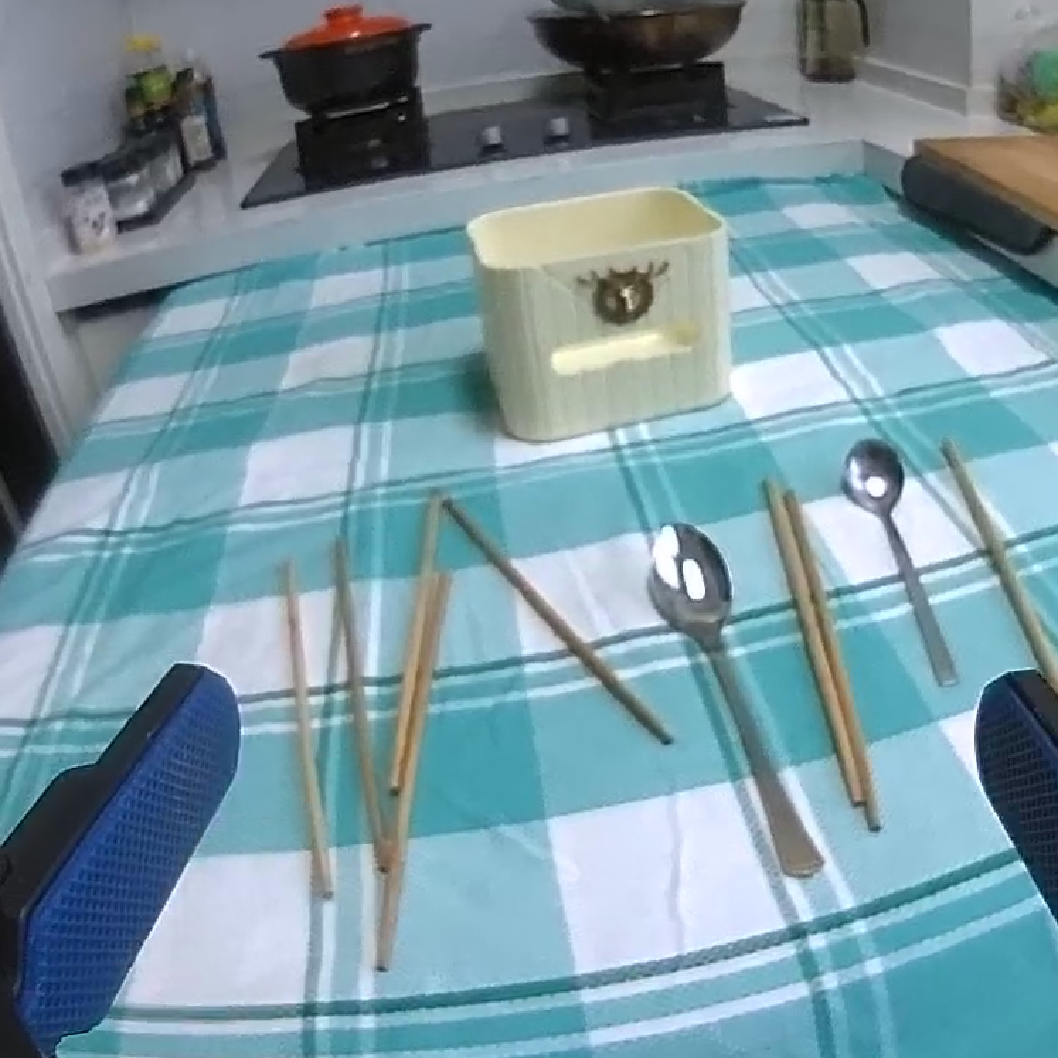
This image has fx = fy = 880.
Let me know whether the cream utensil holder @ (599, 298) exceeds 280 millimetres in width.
no
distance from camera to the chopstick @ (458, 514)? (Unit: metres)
0.510 metres.
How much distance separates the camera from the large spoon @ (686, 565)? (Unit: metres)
It's about 0.423 metres away.
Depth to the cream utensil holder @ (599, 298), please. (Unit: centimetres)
53.2 centimetres.
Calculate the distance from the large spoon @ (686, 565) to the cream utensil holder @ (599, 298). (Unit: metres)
My estimate is 0.187 metres.
